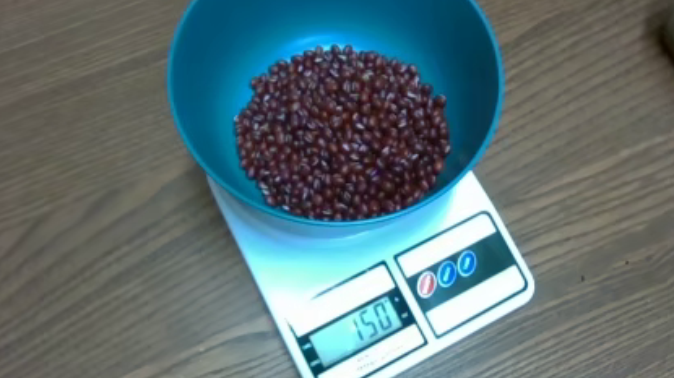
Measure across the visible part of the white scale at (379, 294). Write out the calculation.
True span ≈ 15.2 cm
Edges: (265, 297), (481, 189)
Apparent span = √((481 - 265)² + (297 - 189)²) = 241 px
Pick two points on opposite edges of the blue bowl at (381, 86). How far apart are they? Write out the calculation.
True span ≈ 16.8 cm
Edges: (169, 86), (502, 86)
Apparent span = 502 - 169 = 333 px
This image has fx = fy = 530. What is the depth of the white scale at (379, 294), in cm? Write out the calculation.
Distance = focal length · true span / apparent span = 530 · 15.2 / 241 = 33.4 cm
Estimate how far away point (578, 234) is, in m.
0.357
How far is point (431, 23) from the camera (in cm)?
31.0
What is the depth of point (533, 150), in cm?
37.5
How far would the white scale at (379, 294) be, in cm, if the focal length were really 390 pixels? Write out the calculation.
Distance = focal length · true span / apparent span = 390 · 15.2 / 241 = 24.6 cm
